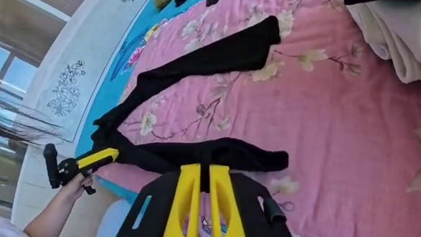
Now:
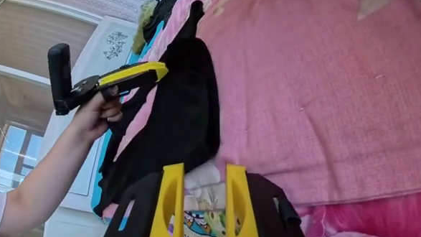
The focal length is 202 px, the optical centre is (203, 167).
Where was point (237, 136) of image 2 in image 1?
[305, 210]
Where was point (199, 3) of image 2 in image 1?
[274, 21]
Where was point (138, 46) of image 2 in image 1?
[161, 0]
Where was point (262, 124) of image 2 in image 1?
[326, 213]
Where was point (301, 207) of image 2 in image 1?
out of view
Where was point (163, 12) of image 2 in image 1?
out of view
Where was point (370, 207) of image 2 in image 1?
out of view
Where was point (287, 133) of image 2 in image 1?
[339, 228]
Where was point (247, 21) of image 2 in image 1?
[337, 111]
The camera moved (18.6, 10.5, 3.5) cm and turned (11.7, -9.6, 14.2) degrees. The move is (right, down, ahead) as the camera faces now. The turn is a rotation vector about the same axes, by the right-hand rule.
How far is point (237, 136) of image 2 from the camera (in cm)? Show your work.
Same point in image 1: (305, 210)
Lens distortion: too large to triangulate
Depth: about 20.7 cm
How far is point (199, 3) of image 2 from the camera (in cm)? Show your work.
Same point in image 1: (274, 21)
Lens distortion: too large to triangulate
Depth: about 43.8 cm
